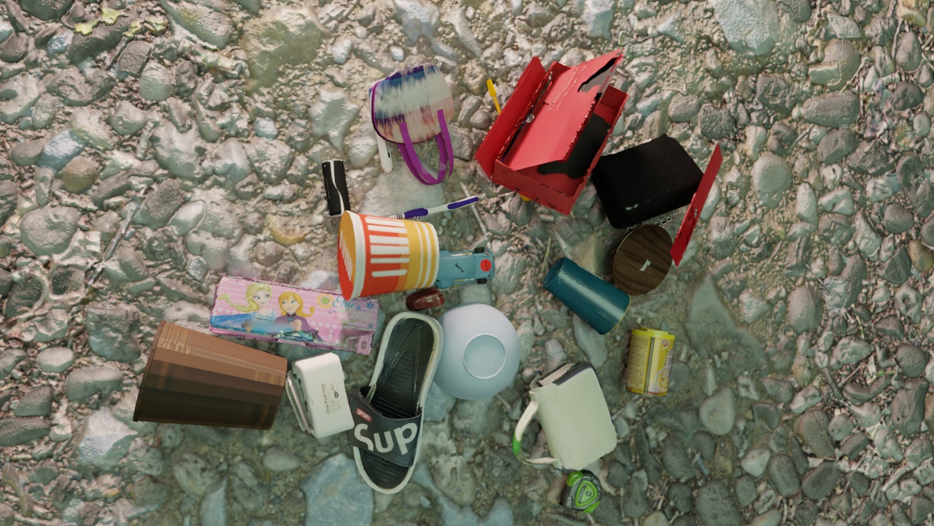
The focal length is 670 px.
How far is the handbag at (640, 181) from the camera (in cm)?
107.7
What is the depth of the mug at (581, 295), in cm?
104.8
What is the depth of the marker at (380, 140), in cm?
99.6
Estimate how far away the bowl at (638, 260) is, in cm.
107.8
